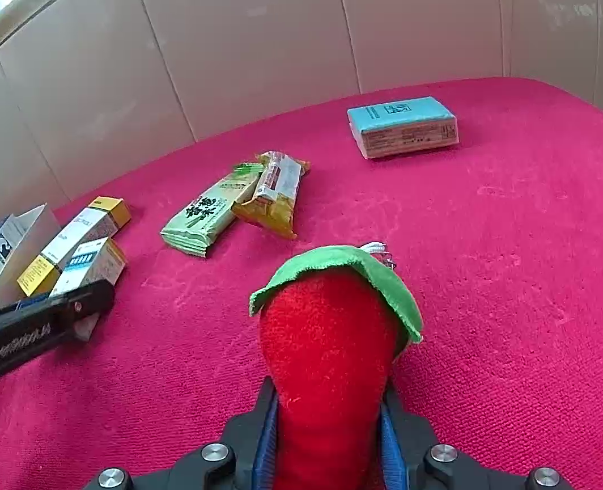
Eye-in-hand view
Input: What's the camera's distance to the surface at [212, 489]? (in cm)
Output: 6.3cm
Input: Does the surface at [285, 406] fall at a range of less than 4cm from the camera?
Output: Nope
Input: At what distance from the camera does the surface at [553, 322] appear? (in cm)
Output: 12.0cm
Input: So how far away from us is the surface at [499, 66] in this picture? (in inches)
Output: 14.0in
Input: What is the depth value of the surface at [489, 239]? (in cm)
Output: 16.6cm
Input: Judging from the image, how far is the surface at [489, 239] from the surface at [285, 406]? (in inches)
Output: 5.4in
